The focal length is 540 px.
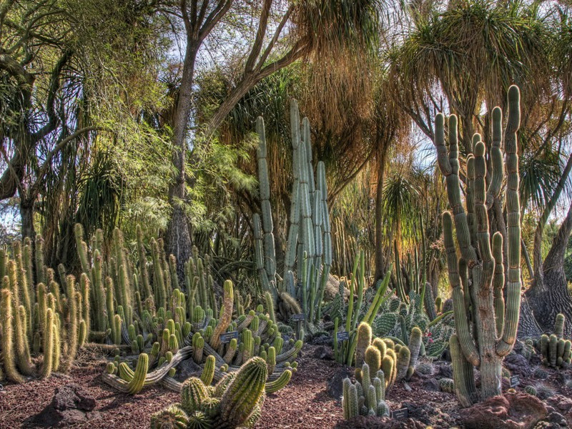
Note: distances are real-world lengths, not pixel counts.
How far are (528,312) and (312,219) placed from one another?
2812 mm

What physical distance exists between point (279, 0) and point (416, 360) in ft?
14.3

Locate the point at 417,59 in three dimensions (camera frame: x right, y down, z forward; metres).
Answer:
(1.63, -1.92, 6.74)

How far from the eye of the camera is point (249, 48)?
7727 millimetres

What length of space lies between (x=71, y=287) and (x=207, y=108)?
405 cm

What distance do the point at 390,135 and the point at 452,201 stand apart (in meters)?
4.78

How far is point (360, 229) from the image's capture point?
12820 millimetres

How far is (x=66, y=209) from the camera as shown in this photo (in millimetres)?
6062

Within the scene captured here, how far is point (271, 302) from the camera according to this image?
516 cm

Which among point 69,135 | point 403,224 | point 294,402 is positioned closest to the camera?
point 294,402

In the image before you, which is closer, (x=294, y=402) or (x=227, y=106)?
(x=294, y=402)

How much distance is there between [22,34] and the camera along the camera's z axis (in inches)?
230

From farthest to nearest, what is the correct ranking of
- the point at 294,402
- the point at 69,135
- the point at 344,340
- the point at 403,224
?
the point at 403,224, the point at 69,135, the point at 344,340, the point at 294,402

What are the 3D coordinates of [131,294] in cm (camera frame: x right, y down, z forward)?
(-136, 70, 478)

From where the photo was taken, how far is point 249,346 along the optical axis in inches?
157

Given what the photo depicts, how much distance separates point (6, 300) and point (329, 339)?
2.92 meters

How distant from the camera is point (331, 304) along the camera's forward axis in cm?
627

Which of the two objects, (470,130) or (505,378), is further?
(470,130)

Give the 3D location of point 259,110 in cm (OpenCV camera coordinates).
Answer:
(-40, -155, 809)

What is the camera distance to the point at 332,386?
381 cm

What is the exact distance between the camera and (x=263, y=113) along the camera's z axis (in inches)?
317

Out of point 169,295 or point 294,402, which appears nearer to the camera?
point 294,402

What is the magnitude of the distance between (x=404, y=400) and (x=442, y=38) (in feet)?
15.4
